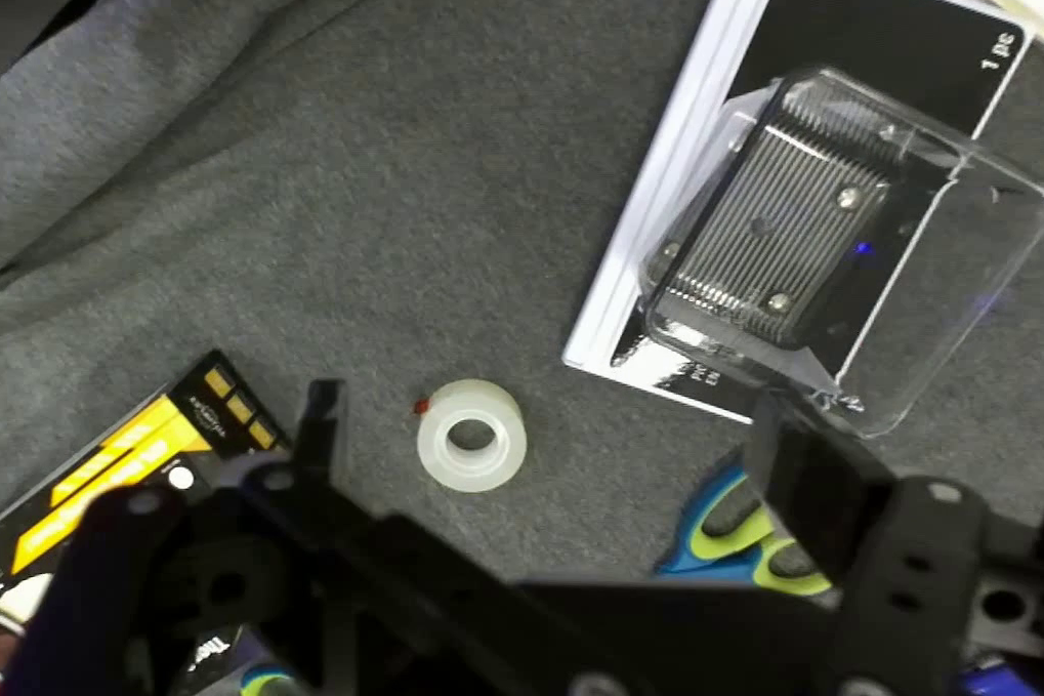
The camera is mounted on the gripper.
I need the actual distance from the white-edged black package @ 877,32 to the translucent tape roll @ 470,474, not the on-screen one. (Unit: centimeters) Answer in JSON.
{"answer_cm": 26.4}
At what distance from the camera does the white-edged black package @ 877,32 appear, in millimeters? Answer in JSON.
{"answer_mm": 310}
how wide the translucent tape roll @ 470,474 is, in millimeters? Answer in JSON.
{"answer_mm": 55}
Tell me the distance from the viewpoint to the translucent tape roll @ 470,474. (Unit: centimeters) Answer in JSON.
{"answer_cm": 38.1}
